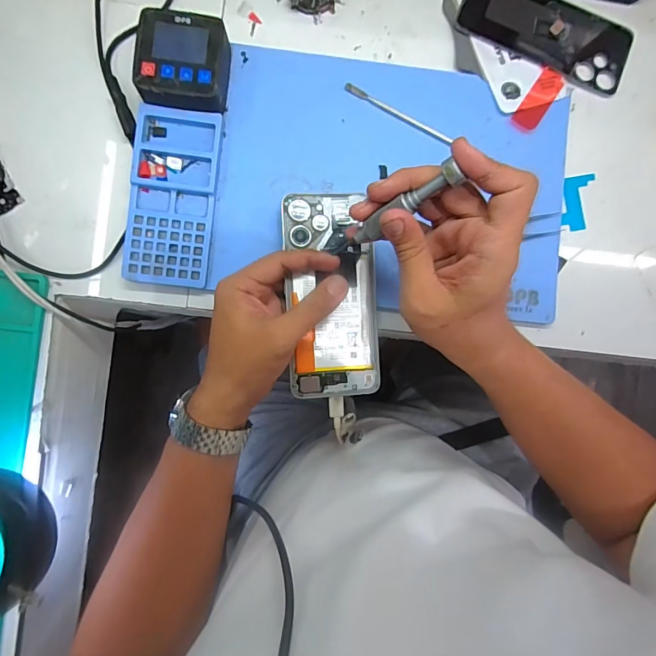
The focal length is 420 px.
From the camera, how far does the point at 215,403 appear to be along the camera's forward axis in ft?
1.018

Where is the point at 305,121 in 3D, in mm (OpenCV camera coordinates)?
(-20, -184, 377)

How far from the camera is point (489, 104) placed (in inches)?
14.95

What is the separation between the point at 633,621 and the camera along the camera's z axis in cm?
20.6

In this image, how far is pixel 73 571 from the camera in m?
0.441

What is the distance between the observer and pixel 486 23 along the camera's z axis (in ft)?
1.279

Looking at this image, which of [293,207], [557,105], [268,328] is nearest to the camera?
[268,328]

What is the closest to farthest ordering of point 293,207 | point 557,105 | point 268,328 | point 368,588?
point 368,588, point 268,328, point 293,207, point 557,105

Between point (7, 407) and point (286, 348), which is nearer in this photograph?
point (286, 348)

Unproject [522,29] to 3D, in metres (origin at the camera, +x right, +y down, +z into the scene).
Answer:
(0.181, -0.277, 0.392)

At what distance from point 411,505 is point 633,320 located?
274 mm

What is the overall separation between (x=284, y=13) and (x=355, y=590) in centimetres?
46.6

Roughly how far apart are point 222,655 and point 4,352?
0.974ft

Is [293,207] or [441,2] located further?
[441,2]

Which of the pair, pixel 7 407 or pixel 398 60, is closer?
pixel 7 407

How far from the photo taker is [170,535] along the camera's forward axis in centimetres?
31.4

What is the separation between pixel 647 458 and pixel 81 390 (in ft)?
1.645

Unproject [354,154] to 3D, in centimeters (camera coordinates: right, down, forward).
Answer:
(2.3, -15.6, 37.7)

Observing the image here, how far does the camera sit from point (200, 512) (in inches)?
12.62

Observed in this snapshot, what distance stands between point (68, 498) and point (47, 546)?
159 mm

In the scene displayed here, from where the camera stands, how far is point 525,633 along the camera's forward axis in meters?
0.201

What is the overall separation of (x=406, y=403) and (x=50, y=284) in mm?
422

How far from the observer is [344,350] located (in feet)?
1.139
